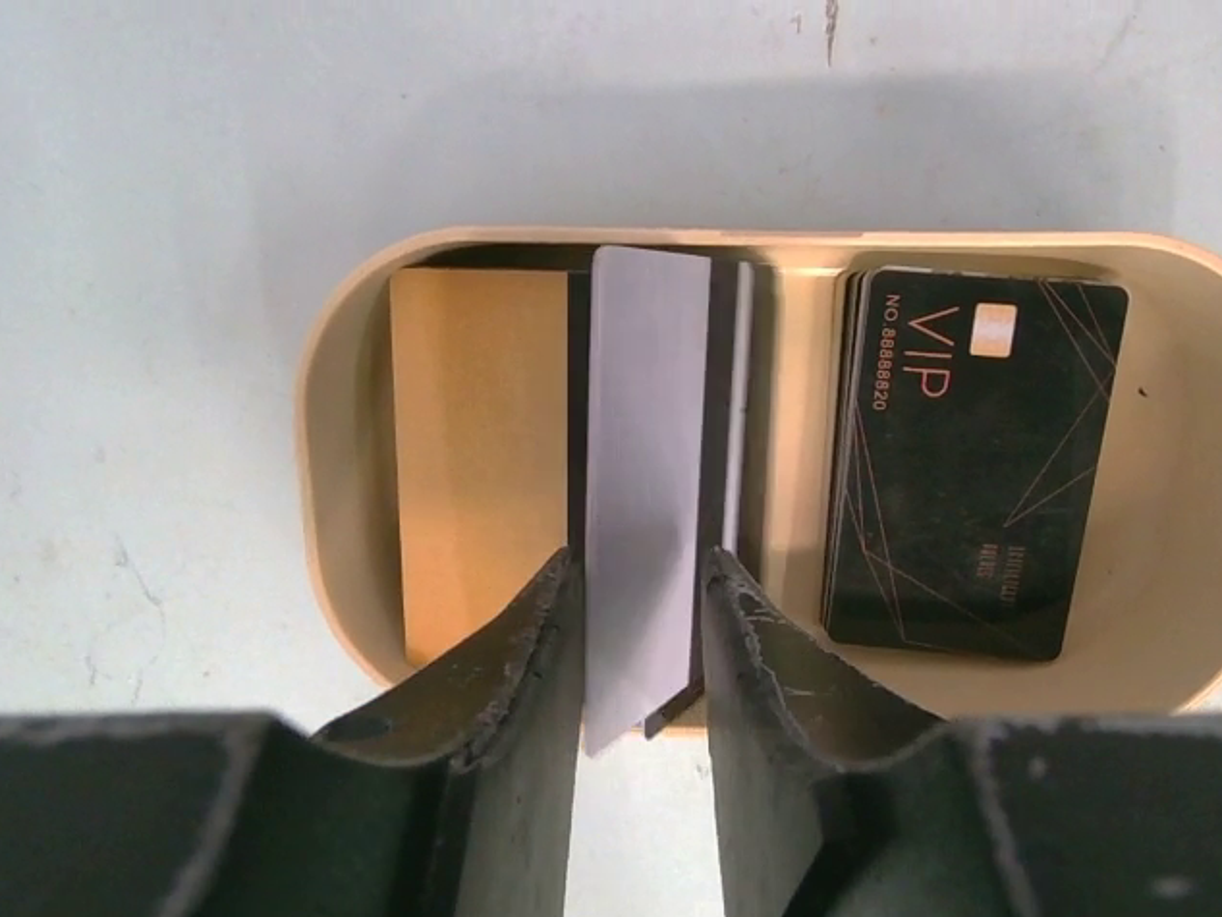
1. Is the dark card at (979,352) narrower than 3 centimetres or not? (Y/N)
N
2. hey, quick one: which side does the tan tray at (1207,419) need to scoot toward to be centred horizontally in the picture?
left
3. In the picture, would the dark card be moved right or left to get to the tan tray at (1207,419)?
right
